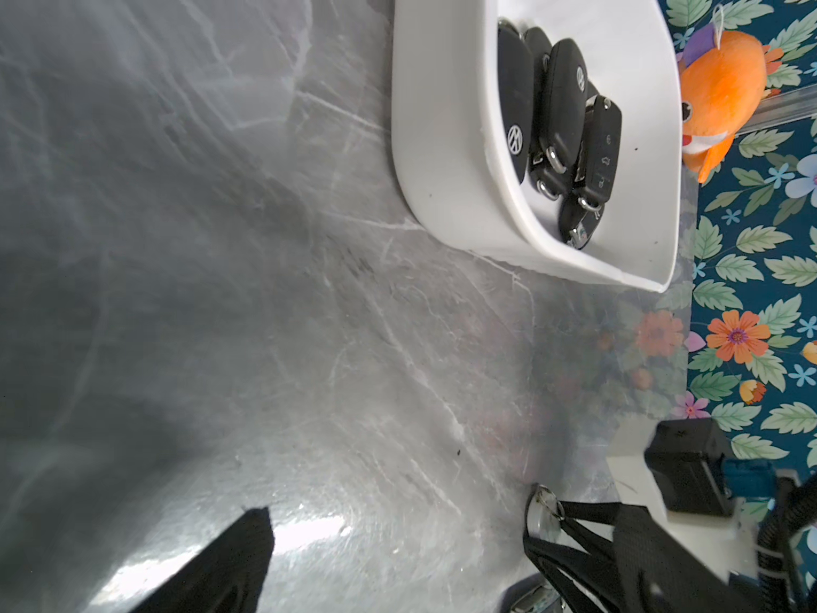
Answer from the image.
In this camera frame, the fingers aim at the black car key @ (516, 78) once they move up.
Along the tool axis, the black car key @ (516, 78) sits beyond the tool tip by 14 cm.
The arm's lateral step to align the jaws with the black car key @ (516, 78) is 3 cm right.
